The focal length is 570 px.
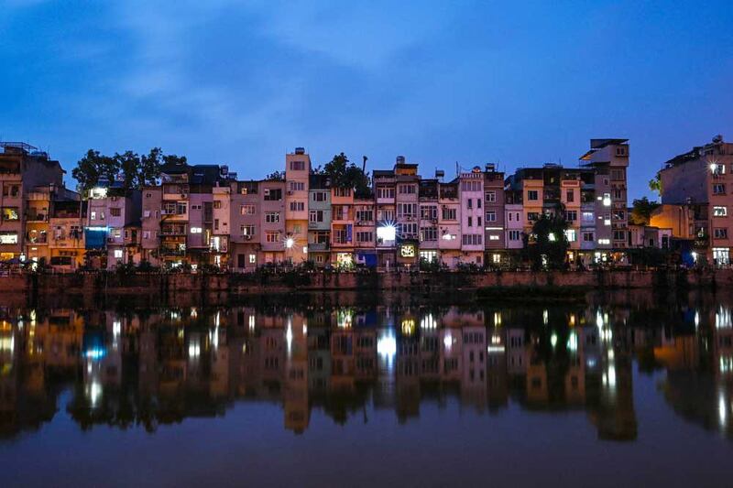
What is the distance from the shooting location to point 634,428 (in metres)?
13.2

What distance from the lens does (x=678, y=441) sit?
12188 millimetres

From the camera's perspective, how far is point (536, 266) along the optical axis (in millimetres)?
67625

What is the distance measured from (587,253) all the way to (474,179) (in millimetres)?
18424

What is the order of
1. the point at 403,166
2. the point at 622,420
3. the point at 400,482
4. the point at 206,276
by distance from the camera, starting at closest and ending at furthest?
the point at 400,482 → the point at 622,420 → the point at 206,276 → the point at 403,166

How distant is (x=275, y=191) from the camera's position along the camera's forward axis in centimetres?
7481

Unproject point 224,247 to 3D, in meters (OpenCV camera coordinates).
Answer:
(-18.25, 0.47, 72.94)

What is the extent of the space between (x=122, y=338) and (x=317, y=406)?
16.9 m

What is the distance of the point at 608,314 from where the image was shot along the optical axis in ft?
127

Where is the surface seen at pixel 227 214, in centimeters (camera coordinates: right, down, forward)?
(-1806, -381, 7406)

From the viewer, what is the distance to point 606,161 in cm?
7912

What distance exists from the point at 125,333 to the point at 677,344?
88.3ft

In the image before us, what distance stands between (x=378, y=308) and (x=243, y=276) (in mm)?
24506

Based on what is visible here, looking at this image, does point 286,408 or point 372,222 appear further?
point 372,222

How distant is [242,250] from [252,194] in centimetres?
748

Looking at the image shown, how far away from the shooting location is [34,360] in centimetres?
2234

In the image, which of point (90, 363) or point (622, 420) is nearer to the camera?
point (622, 420)

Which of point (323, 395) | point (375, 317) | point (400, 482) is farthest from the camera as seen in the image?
point (375, 317)

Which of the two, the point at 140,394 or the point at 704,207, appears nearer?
the point at 140,394

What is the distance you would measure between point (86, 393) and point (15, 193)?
70.0 metres

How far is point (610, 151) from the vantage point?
78812 mm

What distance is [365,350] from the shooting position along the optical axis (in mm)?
24047

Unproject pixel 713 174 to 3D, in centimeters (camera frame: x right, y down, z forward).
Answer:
(4755, -955, 7806)
